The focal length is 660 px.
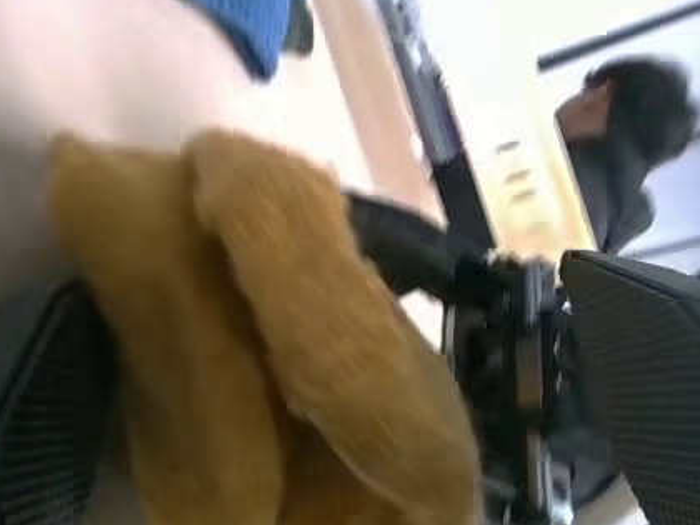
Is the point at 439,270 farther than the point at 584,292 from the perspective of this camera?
Yes

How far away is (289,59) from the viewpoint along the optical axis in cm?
26.8

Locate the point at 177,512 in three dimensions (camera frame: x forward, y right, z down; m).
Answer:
(0.088, -0.023, 0.034)

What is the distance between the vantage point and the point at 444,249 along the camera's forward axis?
185 mm

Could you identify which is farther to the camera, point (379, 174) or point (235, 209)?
point (379, 174)

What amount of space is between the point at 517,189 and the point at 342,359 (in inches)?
12.38

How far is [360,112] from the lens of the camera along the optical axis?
0.385 m

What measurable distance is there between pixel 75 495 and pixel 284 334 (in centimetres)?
3.1

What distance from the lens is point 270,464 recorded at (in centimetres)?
9.0

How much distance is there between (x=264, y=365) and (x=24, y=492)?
0.034 m

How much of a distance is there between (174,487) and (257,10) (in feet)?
0.539

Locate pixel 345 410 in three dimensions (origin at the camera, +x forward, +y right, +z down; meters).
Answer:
(0.082, -0.001, 0.018)

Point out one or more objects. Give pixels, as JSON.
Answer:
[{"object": "person", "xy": [619, 139]}]

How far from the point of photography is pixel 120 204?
8.7 centimetres

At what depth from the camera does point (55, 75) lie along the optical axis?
4.43 inches

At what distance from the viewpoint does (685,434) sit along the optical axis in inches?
2.89

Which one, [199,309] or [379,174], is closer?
[199,309]

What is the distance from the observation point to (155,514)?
8.9cm
